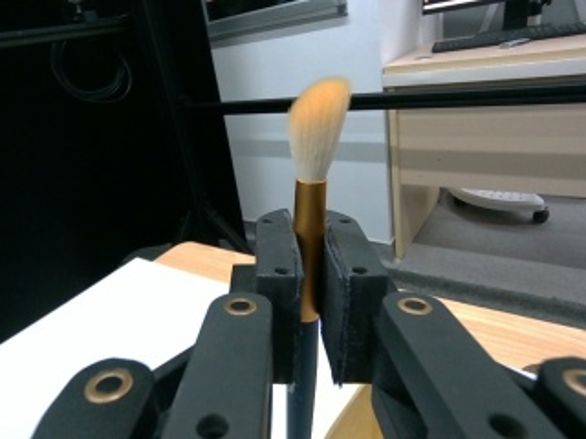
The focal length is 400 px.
Where in the image do you see the brush, and how far from the camera (in m)? -> (310, 147), 0.09 metres
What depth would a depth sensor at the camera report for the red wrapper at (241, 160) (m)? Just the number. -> not in this picture
Point to a wooden desk, then give the depth in m. -> (522, 119), 1.20 metres
distance camera the surface at (358, 295)
I need it in m. Just the number. -> 0.08
